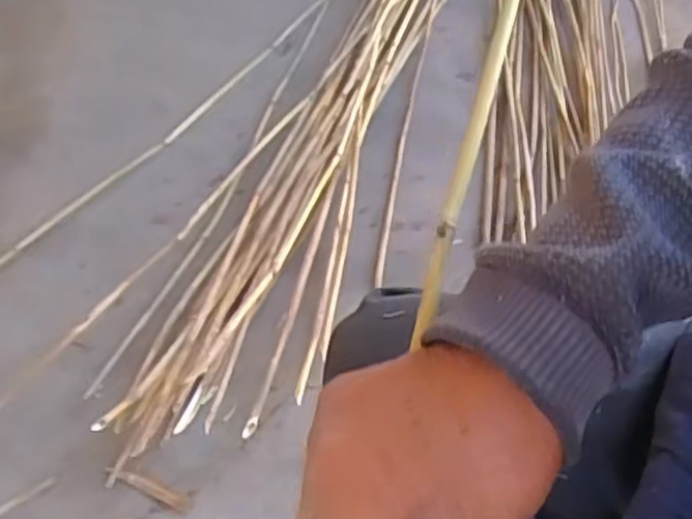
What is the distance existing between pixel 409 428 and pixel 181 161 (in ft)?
3.877

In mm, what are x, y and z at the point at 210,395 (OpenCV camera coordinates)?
(-172, 179, 1028)

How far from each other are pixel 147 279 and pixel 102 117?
1.593 feet

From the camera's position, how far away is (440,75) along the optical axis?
152.0 cm

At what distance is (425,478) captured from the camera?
236mm

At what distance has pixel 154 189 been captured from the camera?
1329 mm

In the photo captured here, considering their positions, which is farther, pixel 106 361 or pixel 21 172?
pixel 21 172

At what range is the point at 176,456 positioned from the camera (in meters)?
0.981

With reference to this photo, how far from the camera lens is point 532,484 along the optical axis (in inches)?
9.61

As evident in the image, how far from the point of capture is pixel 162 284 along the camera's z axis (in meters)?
1.118

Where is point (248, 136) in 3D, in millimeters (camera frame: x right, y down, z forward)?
(-164, -211, 1436)

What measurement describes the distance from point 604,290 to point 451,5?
1.443 metres

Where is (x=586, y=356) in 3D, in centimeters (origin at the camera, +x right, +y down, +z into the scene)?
(7.9, 3.2, 24.3)

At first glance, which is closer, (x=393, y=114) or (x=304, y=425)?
(x=304, y=425)

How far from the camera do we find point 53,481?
977 millimetres

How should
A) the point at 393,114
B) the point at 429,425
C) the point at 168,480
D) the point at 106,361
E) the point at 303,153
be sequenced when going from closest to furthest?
the point at 429,425, the point at 168,480, the point at 106,361, the point at 303,153, the point at 393,114

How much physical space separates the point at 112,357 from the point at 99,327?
2.09 inches

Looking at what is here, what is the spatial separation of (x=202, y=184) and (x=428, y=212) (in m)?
0.384

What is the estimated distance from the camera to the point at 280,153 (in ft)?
4.201

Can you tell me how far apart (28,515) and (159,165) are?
62.2 cm

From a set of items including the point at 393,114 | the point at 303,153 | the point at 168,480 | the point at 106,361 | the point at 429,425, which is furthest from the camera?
the point at 393,114

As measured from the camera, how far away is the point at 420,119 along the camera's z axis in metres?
1.438
